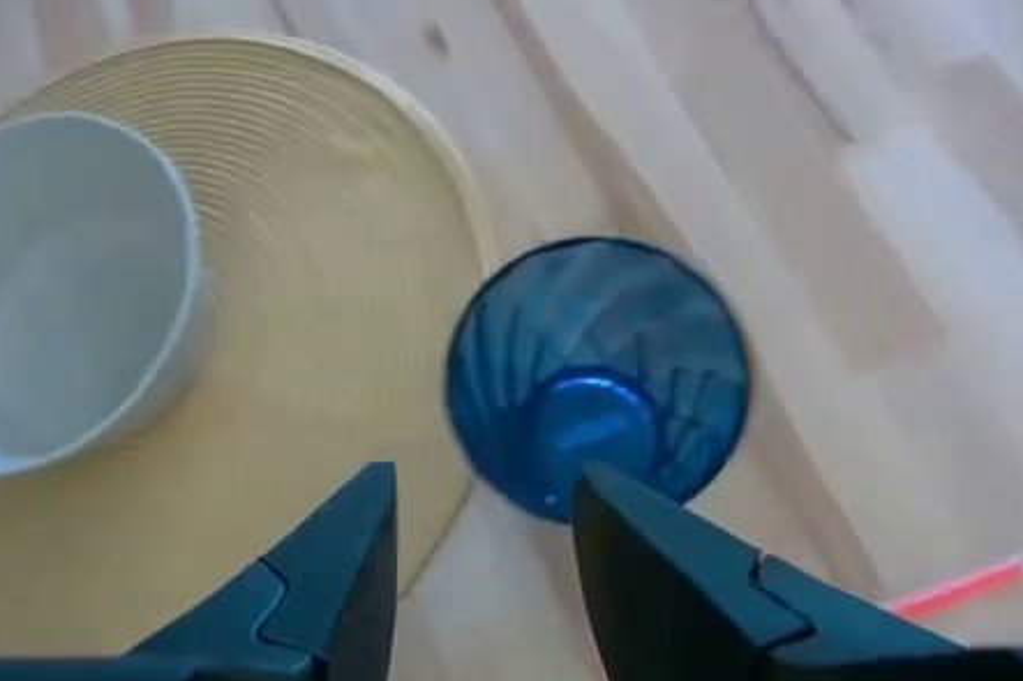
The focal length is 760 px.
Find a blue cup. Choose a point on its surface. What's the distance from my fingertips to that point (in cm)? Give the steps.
Where the fingertips would meet: pixel (502, 503), depth ≈ 10.9 cm
Blue cup: pixel (594, 402), depth ≈ 32.0 cm
Ahead = object depth − fingertip depth = 32.0 − 10.9 = 21.1 cm
Right of the fingertips ≈ 5.9 cm
Down from the fingertips ≈ -0.7 cm
Distance = √(ahead² + right² + down²) = √(21.1² + 5.9² + (-0.7)²) = 21.9 cm
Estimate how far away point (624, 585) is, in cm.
9.0
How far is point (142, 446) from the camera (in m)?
0.367
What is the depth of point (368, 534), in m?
0.080
